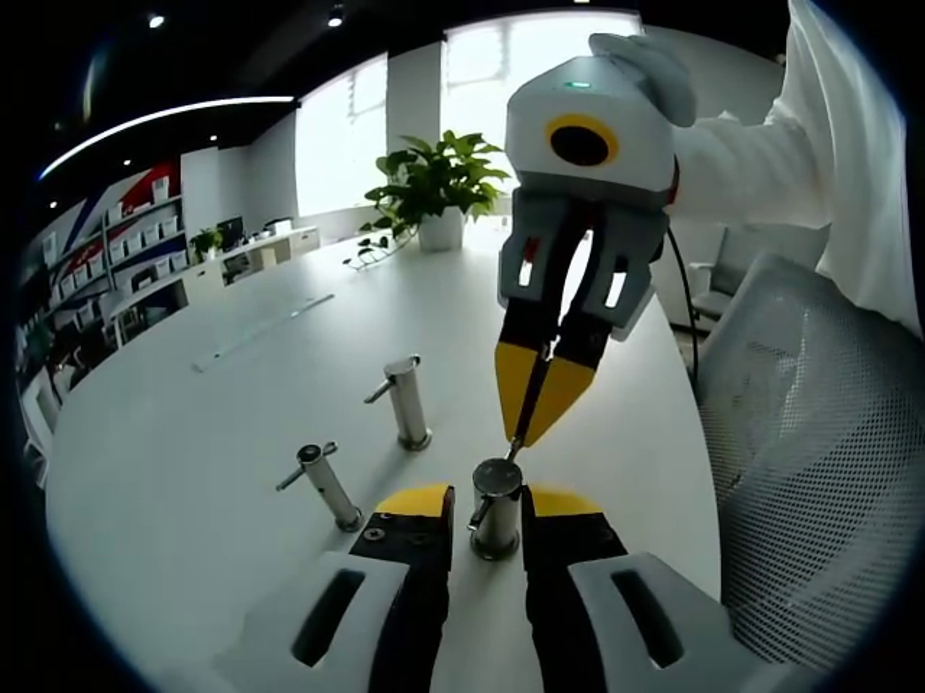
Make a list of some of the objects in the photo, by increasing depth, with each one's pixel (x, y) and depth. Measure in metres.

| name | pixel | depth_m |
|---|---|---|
| metal cylinder with pin | [497, 482] | 0.110 |
| metal cylinder with pin | [312, 461] | 0.116 |
| metal cylinder with pin | [401, 381] | 0.178 |
| green potted plant | [428, 191] | 0.709 |

